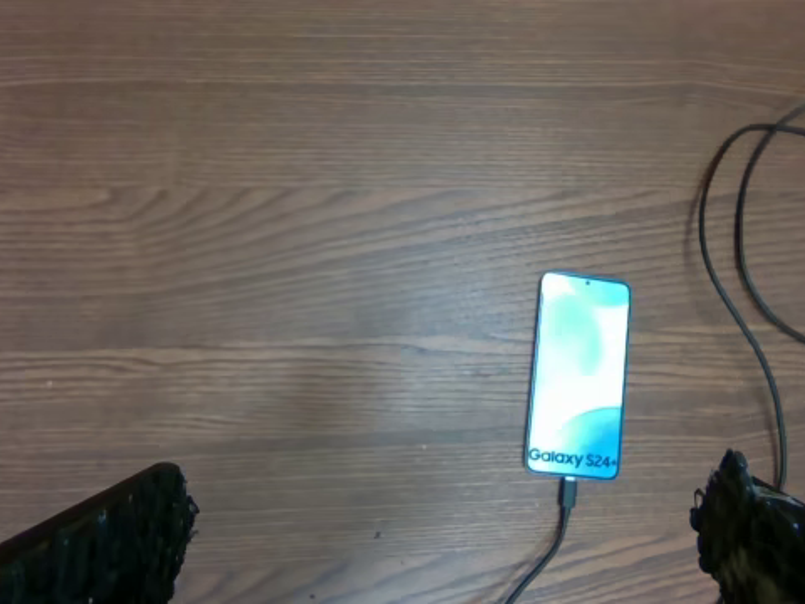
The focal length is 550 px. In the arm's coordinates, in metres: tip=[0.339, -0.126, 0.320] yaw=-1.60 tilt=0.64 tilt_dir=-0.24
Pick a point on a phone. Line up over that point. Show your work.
Phone: at (586, 302)
Going straight down, the gripper lands at: (388, 418)
Gap right in the image ≈ 0.155 m
Gap up in the image ≈ 0.092 m
Image right, in the arm's axes = (cos(yaw), sin(yaw)) = (cos(-1.60), sin(-1.60)) = (-0.029, -1.000)
Image up, in the arm's axes = (-sin(yaw), cos(yaw)) = (1.000, -0.029)
Move = gap right × image right + gap up × image up = 0.155 × (-0.029, -1.000) + 0.092 × (1.000, -0.029) = (0.088, -0.158) m
Target = tip + move = (0.339, -0.126) + (0.088, -0.158) = (0.427, -0.284) m
Distance to move = √(0.088² + (-0.158)²) = 0.181 m
Lined up before the move (within 0.02 m)? 0.181 ≥ 0.02, so no
